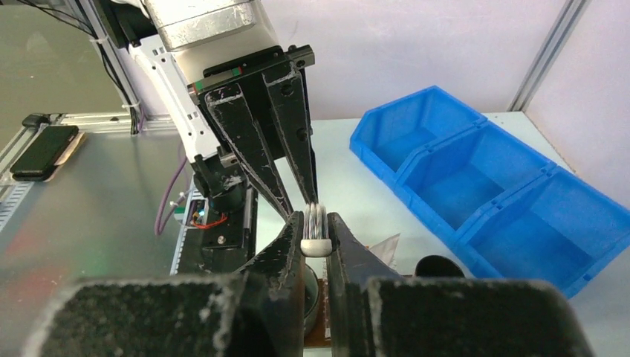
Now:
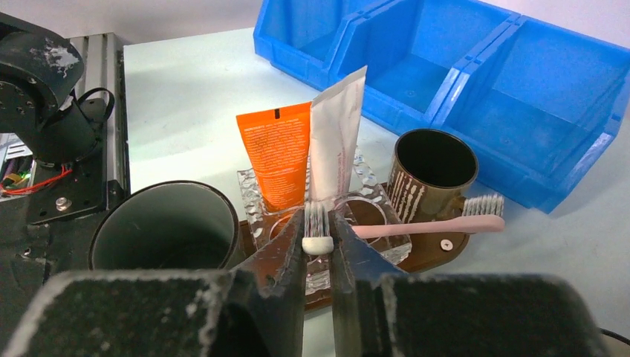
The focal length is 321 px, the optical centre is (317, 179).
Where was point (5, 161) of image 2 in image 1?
[191, 200]
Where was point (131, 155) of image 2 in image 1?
[258, 214]
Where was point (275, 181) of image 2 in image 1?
hidden
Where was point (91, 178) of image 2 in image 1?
[236, 225]
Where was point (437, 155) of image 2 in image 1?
[445, 273]
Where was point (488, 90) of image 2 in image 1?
[523, 212]
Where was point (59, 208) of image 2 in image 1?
[219, 242]
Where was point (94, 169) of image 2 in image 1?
[238, 219]
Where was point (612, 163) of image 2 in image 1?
[612, 302]
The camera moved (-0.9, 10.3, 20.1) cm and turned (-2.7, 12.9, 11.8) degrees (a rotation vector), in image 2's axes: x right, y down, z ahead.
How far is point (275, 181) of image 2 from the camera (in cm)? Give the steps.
Same point in image 1: hidden, so can't triangulate
Estimated depth ~ 22.2 cm
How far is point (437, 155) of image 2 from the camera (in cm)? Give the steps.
Same point in image 1: (445, 273)
Lens distortion: small
With the camera's turn undone = (445, 273) rotated by (2.7, -12.9, -11.8) degrees = (380, 232)
Shift in y = 232 - 155 = 77 px
Pixels from centre = 232 - 179 = 53 px
Depth = (focal length * move down - pixels from centre * move ahead) / shift = (321 * 10.3 - 53 * 20.1) / 77 = (3306.3 - 1065.3) / 77 = 2241 / 77 = 29.1 cm
